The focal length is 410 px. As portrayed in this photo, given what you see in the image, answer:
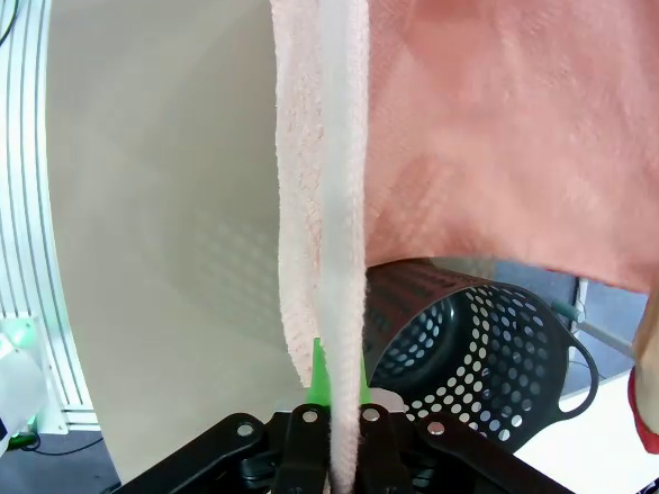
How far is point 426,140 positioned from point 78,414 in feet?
2.466

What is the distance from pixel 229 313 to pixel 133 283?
130 millimetres

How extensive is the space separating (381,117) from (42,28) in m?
0.574

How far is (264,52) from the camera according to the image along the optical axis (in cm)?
44.6

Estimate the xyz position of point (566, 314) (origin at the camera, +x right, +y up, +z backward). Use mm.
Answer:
(1136, -314, -1703)

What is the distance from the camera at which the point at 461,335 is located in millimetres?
568

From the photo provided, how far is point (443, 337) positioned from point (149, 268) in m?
0.421

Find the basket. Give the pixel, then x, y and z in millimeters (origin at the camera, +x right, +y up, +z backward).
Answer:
(468, 342), at (203, -138, -558)

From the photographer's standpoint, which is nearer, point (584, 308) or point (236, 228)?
point (236, 228)

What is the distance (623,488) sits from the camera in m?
0.862

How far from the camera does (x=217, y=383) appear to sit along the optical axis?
1.687 ft

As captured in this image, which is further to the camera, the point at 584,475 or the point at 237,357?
the point at 584,475

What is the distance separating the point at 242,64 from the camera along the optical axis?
0.443 m

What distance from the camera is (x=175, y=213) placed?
18.17 inches

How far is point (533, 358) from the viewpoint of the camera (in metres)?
0.454

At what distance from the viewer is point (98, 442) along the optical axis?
56.35 inches

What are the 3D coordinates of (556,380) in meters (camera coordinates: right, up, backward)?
(0.274, -0.159, -0.418)

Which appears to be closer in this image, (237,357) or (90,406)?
(237,357)

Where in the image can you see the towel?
(337, 207)
